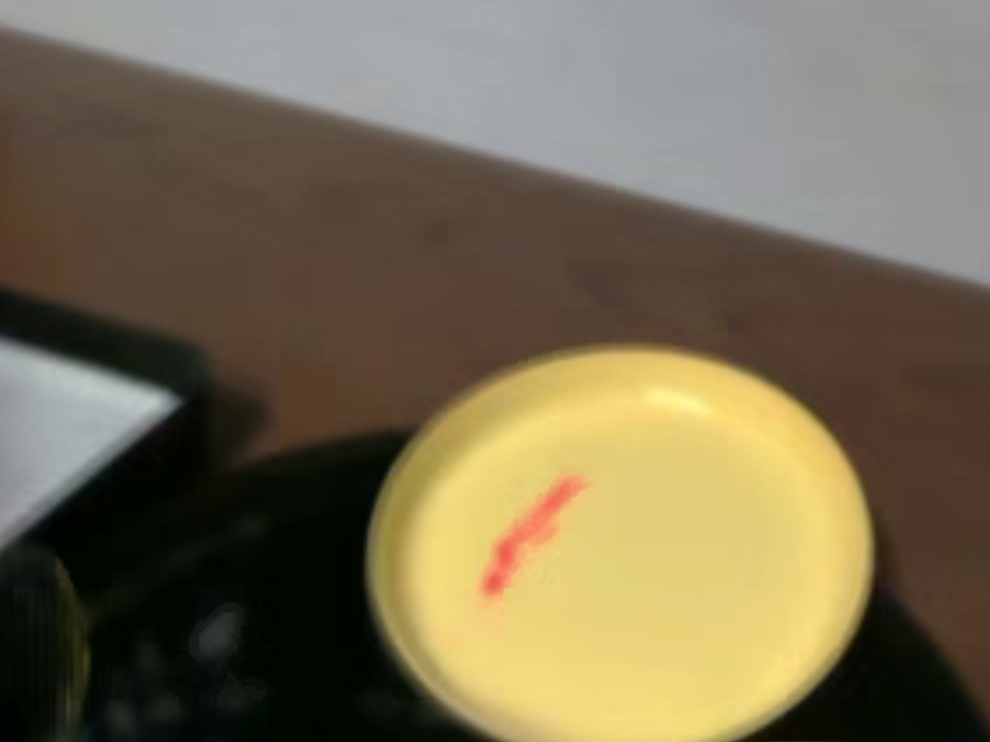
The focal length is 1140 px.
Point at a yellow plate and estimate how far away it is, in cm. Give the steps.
Location: (620, 540)
Endpoints: (369, 554), (869, 554)
Apparent span = 869 - 369 = 500 px
Actual span ~ 18.2 cm
Distance = focal length * actual span / apparent span = 1140 * 18.2 / 500 = 41.5 cm
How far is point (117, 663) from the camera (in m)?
0.395
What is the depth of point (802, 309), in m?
0.620
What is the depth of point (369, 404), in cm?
53.9
